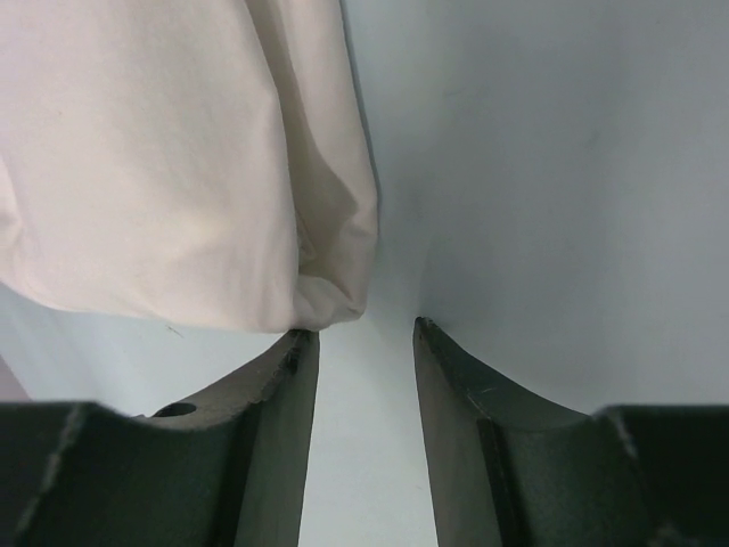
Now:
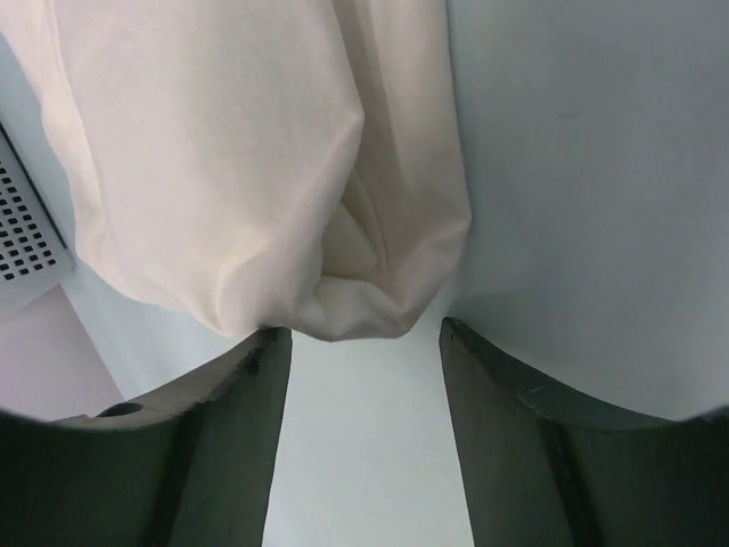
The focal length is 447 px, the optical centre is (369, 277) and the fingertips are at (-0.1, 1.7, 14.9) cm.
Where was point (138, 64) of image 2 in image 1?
[51, 52]
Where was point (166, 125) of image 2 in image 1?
[84, 114]
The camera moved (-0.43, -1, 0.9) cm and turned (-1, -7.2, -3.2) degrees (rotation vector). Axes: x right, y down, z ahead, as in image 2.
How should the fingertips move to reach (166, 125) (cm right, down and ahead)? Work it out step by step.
In image 1: (84, 114)
Lens distortion: small
With the camera's turn undone = (84, 114) rotated by (1, 7.2, 3.2) degrees = (165, 103)
Shift in y = 103 - 125 = -22 px
Pixels from centre = 103 - 277 = -174 px
Depth = (focal length * move down - pixels from centre * move ahead) / shift = (447 * (-1) - (-174) * 0.9) / (-22) = (-447 - (-156.6)) / (-22) = -290.4 / (-22) = 13.2 cm
Right of the camera = (x - centre x) * depth / focal length = (166 - 369) * 13.2 / 447 = -6.0 cm
Down from the camera = (y - centre y) * depth / focal length = (125 - 277) * 13.2 / 447 = -4.5 cm
Offset = (right, down, depth) - fingertips = (-6.0, -4.5, 13.2) - (-0.1, 1.7, 14.9) = (-5.9, -6.2, -1.7) cm
Between the fingers? no
